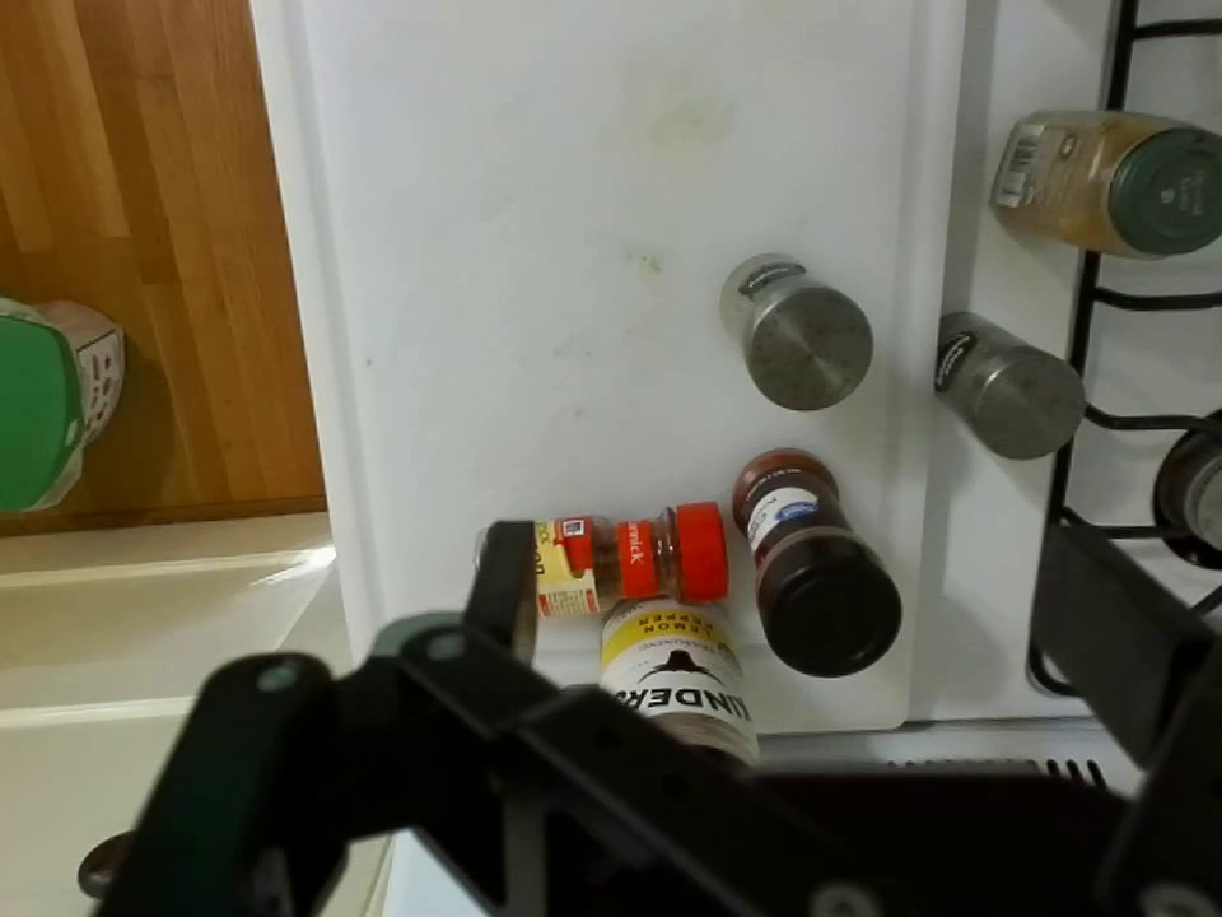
**Question:** Making a two-panel strip of the red-capped mccormick spice bottle at <609, 559> and the upright black-capped shaker arranged as they are in the photo, which panel goes on the left, the red-capped mccormick spice bottle at <609, 559> or the upright black-capped shaker? Return JSON.
**Answer:** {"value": "the red-capped mccormick spice bottle"}

**Question:** To slide the red-capped mccormick spice bottle at <609, 559> until it touches the upright black-capped shaker, which way, right or left, must the red-capped mccormick spice bottle at <609, 559> be pushed as seen in the image? Return JSON.
**Answer:** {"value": "right"}

